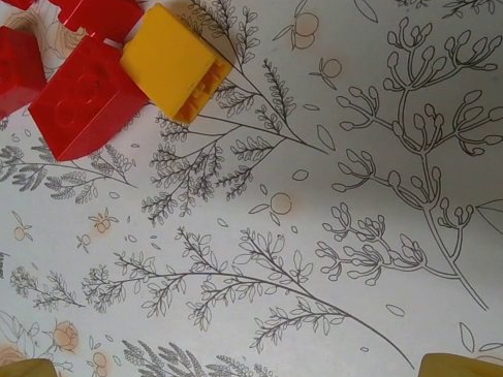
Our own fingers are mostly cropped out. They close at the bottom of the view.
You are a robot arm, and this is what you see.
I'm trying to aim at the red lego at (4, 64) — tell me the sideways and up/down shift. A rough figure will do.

left by 4 inches, up by 2 inches

